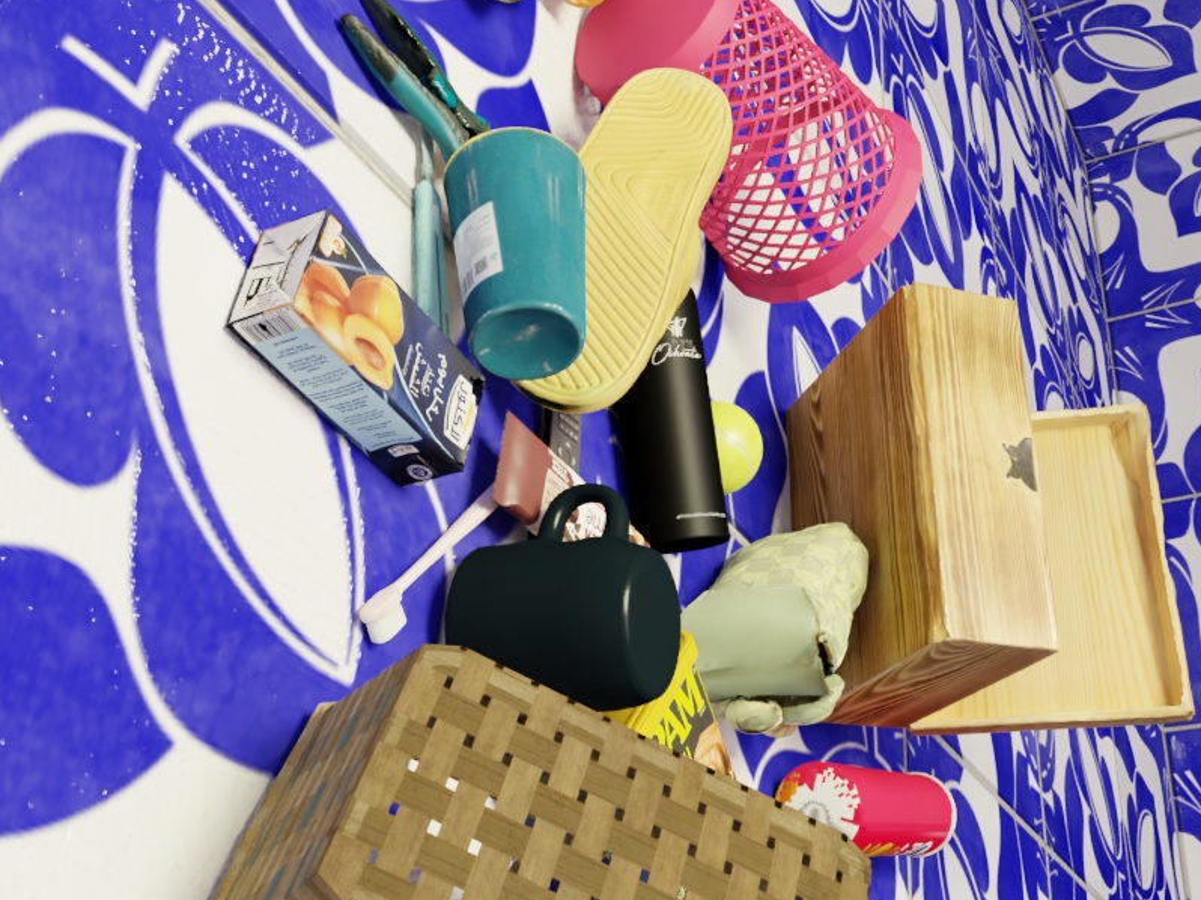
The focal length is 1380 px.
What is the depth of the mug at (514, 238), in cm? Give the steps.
Opposite edges: (514, 127), (514, 380)
Physical span parallel to the image plane: about 13.2 cm
Span in pixels = 380 - 127 = 253 px
Depth = focal length * physical span / span in pixels = 1380 * 13.2 / 253 = 72.0 cm
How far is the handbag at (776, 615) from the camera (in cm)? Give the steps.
Opposite edges: (776, 534), (776, 735)
Physical span parallel to the image plane: about 13.8 cm
Span in pixels = 735 - 534 = 201 px
Depth = focal length * physical span / span in pixels = 1380 * 13.8 / 201 = 94.7 cm
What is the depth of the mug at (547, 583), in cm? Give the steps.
Opposite edges: (443, 613), (681, 611)
Physical span parallel to the image plane: about 12.0 cm
Span in pixels = sqrt((681 - 443)^2 + (613 - 611)^2) = 238 px
Depth = focal length * physical span / span in pixels = 1380 * 12.0 / 238 = 69.6 cm
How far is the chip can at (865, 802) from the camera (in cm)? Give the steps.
Opposite edges: (775, 799), (956, 820)
Physical span parallel to the image plane: about 14.1 cm
Span in pixels = sqrt((956 - 775)^2 + (820 - 799)^2) = 182 px
Depth = focal length * physical span / span in pixels = 1380 * 14.1 / 182 = 106.9 cm
